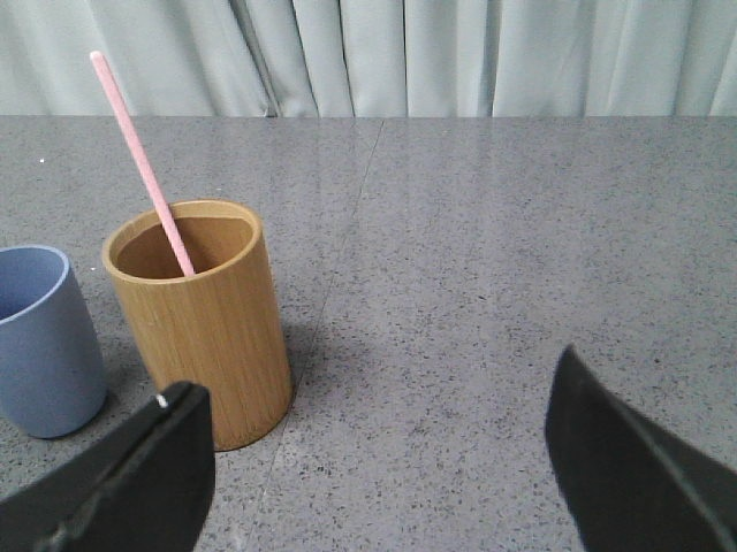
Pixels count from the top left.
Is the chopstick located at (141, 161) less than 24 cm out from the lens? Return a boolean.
false

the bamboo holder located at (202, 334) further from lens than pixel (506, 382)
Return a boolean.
false

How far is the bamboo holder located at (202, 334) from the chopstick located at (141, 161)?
around 0.10 m

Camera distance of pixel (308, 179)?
around 0.62 m

